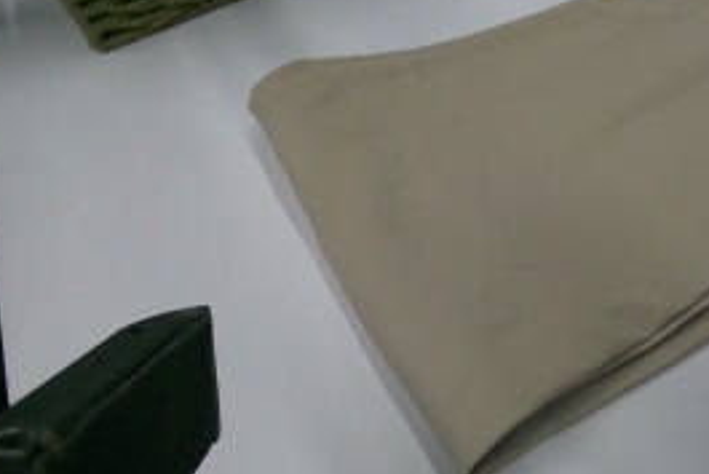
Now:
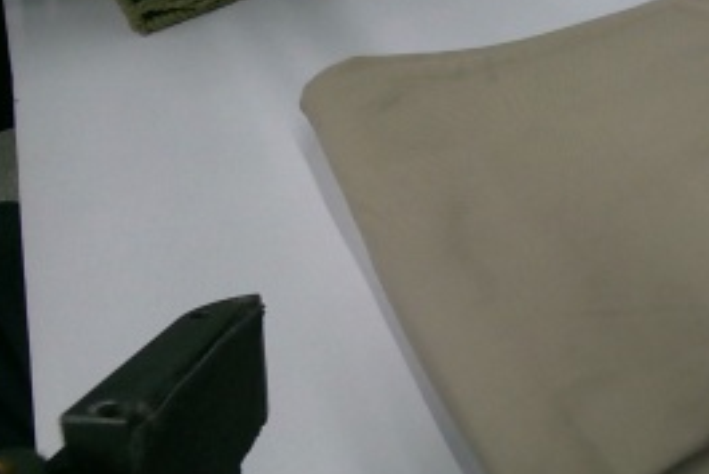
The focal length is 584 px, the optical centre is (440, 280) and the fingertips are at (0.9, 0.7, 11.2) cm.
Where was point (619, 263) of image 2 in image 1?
[533, 226]
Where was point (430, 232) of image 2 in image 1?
[367, 209]
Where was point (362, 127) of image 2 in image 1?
[305, 121]
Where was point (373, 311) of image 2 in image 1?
[318, 279]
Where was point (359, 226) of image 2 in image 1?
[305, 208]
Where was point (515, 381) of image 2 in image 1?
[441, 327]
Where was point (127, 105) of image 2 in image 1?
[87, 117]
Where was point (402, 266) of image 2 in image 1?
[343, 238]
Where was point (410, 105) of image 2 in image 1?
[348, 101]
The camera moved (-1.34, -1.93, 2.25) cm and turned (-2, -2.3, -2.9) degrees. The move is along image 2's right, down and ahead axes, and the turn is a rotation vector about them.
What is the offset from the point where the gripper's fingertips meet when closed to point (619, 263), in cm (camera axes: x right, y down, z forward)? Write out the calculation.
In image 1: (533, 226)
Lens distortion: small
Corrected for the turn = (533, 226) rotated by (2, 2.3, 2.9) degrees = (561, 210)
Parallax in x = 561 − 619 = -58 px
Pixels from centre = 561 − 440 = 121 px
Depth = (focal length × move right − pixels from centre × move ahead) / parallax = (584 × (-1.34) − 121 × 2.25) / (-58) = (-782.56 − 272.25) / (-58) = -1054.81 / (-58) = 18.2 cm
Right of the camera = (x − centre x) × depth / focal length = (619 − 440) × 18.2 / 584 = 5.6 cm
Down from the camera = (y − centre y) × depth / focal length = (263 − 280) × 18.2 / 584 = -0.5 cm
Offset = (right, down, depth) − fingertips = (5.6, -0.5, 18.2) − (0.9, 0.7, 11.2) = (4.7, -1.2, 7.0) cm
Between the fingers? no
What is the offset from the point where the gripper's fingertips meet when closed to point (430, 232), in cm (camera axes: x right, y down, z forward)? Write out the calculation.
In image 1: (367, 209)
Lens distortion: small
Corrected for the turn = (367, 209) rotated by (2, 2.3, 2.9) degrees = (395, 186)
Parallax in y = 186 − 232 = -46 px
Pixels from centre = 186 − 280 = -94 px
Depth = (focal length × move down − pixels from centre × move ahead) / parallax = (584 × (-1.93) − (-94) × 2.25) / (-46) = (-1127.12 − (-211.5)) / (-46) = -915.62 / (-46) = 19.9 cm
Right of the camera = (x − centre x) × depth / focal length = (430 − 440) × 19.9 / 584 = -0.3 cm
Down from the camera = (y − centre y) × depth / focal length = (232 − 280) × 19.9 / 584 = -1.6 cm
Offset = (right, down, depth) − fingertips = (-0.3, -1.6, 19.9) − (0.9, 0.7, 11.2) = (-1.2, -2.3, 8.7) cm
Between the fingers? no
